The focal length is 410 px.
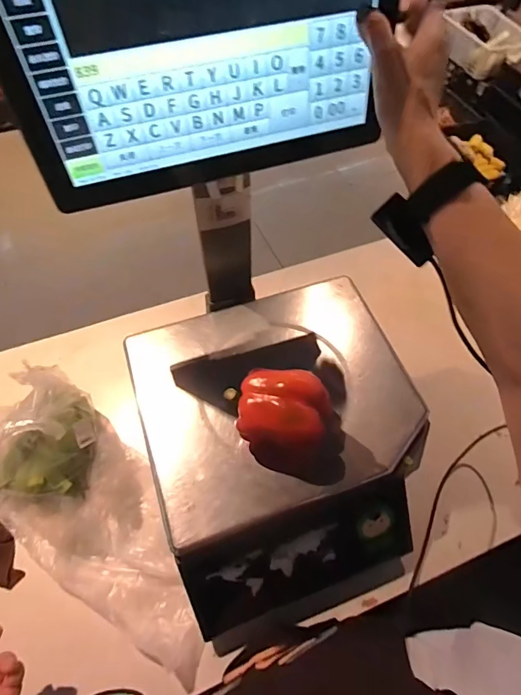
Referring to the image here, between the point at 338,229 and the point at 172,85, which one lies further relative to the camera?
the point at 338,229

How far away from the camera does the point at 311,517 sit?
1.587 ft

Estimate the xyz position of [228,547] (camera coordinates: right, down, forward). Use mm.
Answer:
(-36, 227, 464)

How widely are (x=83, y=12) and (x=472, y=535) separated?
29.21 inches

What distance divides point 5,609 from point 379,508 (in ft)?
1.679

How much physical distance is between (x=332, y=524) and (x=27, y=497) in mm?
451

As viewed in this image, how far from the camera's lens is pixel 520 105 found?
211.1 centimetres

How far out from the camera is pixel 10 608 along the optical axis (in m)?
0.547

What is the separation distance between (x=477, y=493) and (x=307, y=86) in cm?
59.4

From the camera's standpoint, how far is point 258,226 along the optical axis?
6.887ft

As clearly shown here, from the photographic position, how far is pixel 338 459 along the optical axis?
48.2cm

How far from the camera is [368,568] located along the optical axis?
1.793 feet

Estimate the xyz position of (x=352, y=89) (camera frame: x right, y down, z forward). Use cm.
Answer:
(9.3, -26.0, 41.2)

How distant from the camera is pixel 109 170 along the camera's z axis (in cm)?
38.6

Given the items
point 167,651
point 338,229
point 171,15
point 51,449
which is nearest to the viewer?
point 171,15

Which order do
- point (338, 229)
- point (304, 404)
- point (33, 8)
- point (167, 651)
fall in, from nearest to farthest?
point (33, 8), point (304, 404), point (167, 651), point (338, 229)

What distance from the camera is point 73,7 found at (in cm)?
30.3

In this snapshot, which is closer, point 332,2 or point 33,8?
point 33,8

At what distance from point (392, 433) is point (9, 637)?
0.561m

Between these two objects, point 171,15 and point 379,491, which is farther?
point 379,491

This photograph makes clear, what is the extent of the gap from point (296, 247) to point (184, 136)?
5.480 feet

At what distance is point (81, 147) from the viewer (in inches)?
14.40

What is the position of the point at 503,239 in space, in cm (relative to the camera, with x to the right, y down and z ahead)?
(18.5, -8.2, 31.2)
